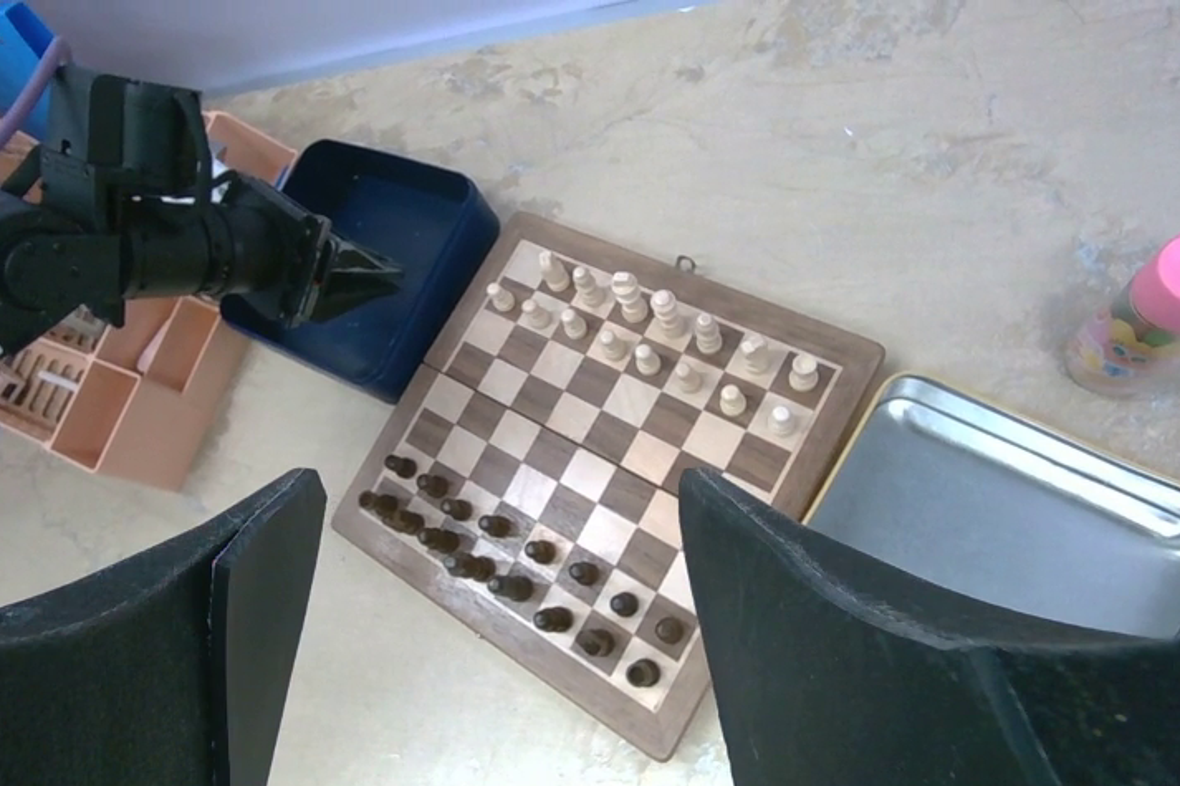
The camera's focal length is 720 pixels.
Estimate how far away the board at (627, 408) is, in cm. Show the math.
Actual size ≈ 28.8 cm
Endpoints: (496, 646), (700, 276)
Size in the image = √((700 - 496)² + (646 - 276)²) = 423 px
Distance from the camera = focal length × actual size / size in the image = 720 × 28.8 / 423 = 49.0 cm
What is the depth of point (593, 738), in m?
0.46
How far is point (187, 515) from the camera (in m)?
0.63
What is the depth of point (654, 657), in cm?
43.8
